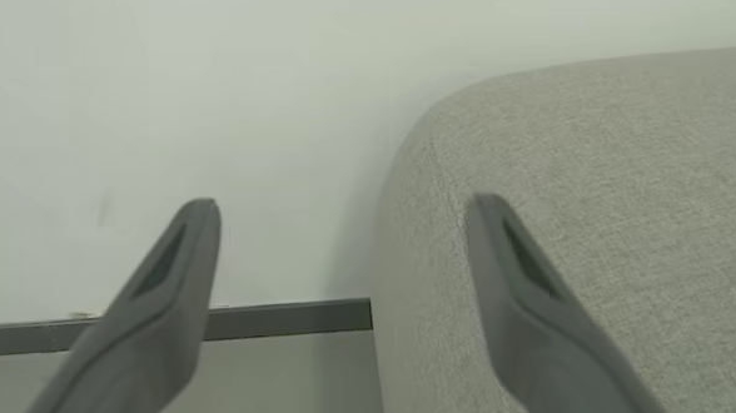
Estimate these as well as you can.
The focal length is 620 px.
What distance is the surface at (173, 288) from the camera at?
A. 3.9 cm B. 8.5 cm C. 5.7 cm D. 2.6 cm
B.
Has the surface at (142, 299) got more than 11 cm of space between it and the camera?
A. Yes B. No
B.
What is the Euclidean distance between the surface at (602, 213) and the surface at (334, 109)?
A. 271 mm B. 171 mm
A.
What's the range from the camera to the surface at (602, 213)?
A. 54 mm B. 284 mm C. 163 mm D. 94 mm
B.
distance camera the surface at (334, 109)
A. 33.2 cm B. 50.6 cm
B.
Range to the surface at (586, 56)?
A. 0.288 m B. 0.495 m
B.
